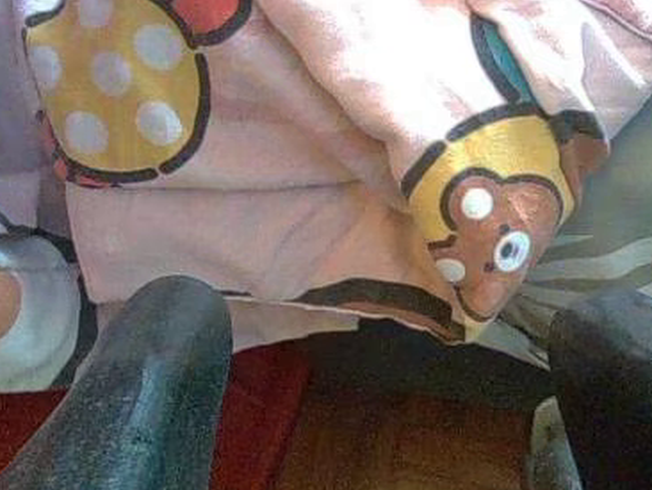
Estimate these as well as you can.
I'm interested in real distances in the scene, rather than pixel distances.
Operator: Quick check: how far is the spot at pixel (146,326) from the spot at pixel (211,362)? A rough figure will do.
Robot: 1 centimetre
Operator: What's the difference between how far the spot at pixel (25,65) is and how far the spot at pixel (211,362) is from the camera? A rough figure will do.
Robot: 17 centimetres
Operator: Find the real distance, not the image one, between the spot at pixel (25,65) and the spot at pixel (435,282). A rough figure will do.
Robot: 17 centimetres
Operator: distance from camera to the spot at pixel (255,123)? A rough figure will do.
Robot: 24 centimetres
